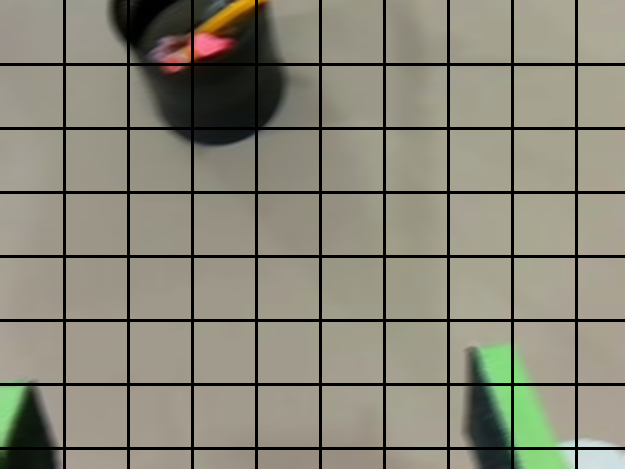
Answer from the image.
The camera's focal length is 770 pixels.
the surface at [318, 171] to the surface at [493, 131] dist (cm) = 11
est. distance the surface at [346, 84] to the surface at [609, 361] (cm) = 23
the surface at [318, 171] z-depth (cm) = 45
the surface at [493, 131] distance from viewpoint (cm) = 45
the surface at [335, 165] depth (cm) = 45
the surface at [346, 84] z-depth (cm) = 47
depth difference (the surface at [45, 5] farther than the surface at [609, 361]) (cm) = 9
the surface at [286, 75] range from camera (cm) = 47
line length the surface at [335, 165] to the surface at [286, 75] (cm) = 7
